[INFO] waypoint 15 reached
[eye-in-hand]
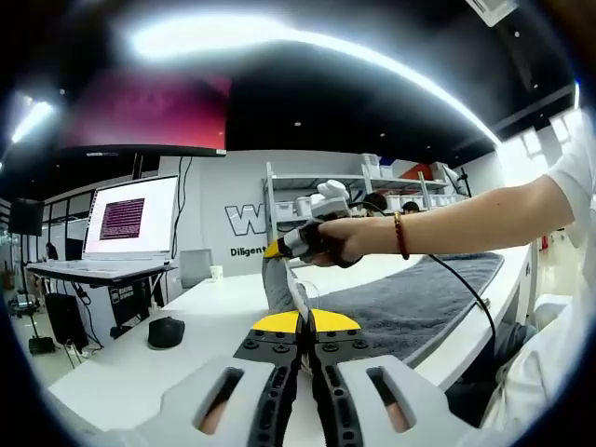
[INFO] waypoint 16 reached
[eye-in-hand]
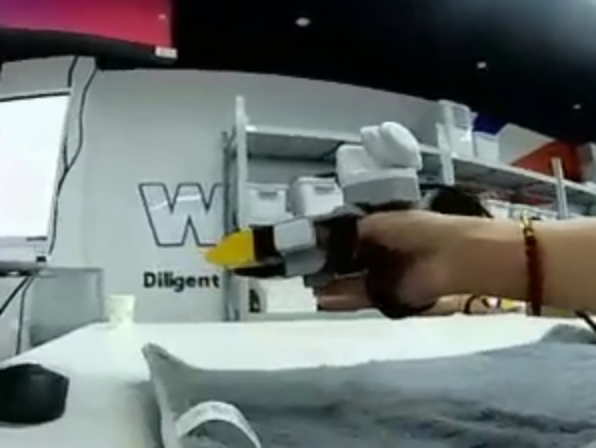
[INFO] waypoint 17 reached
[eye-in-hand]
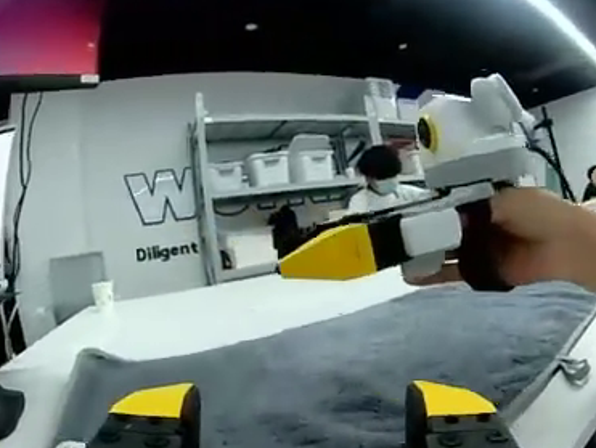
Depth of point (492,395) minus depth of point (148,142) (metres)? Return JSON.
{"value_m": -2.53}

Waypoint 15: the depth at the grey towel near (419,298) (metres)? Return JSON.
{"value_m": 0.29}

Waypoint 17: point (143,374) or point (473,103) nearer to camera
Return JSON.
{"value": "point (473,103)"}

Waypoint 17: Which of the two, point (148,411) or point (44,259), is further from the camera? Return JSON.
{"value": "point (44,259)"}

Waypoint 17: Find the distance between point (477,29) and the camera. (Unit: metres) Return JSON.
{"value_m": 2.87}

